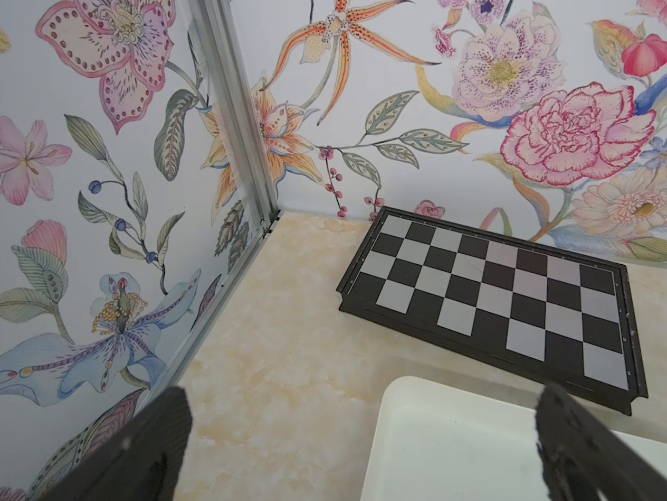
Query: For the quickest grab of the black-and-grey chequered board located at column 529, row 307, should the gripper parked at the left or right edge of the picture be used? Return JSON.
Result: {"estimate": "right"}
Query: To move the black-and-grey chequered board located at column 529, row 307 to the centre of the picture, should it be slid left or right? Return JSON.
Result: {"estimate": "left"}
